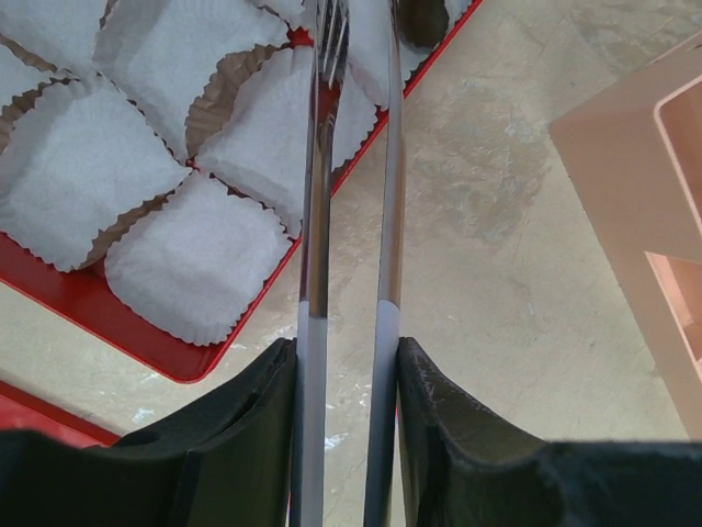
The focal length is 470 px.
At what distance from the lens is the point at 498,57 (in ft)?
0.872

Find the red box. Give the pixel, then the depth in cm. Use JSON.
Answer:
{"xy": [65, 302], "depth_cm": 21.4}

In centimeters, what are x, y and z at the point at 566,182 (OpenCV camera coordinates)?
(13.3, -5.0, 28.4)

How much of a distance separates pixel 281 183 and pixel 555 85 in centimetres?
17.1

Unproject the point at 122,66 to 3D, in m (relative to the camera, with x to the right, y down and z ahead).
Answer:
(-0.113, -0.097, 0.238)

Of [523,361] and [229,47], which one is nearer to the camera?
[229,47]

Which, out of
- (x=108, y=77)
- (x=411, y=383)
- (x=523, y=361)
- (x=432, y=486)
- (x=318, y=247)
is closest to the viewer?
(x=432, y=486)

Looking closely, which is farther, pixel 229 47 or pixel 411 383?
pixel 229 47

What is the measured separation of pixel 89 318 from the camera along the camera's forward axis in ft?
0.699

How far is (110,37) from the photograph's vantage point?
228 millimetres

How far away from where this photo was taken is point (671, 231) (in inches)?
8.77

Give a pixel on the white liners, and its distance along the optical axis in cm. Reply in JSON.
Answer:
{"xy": [192, 258], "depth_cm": 26.4}

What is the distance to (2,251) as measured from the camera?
0.722ft

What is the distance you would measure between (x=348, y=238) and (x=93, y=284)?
0.451 feet

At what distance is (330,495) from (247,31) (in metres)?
0.278

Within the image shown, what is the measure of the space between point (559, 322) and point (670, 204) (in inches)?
4.40

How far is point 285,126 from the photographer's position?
25.6cm

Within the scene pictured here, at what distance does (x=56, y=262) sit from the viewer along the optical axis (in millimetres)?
238

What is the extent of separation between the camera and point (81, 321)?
0.681ft
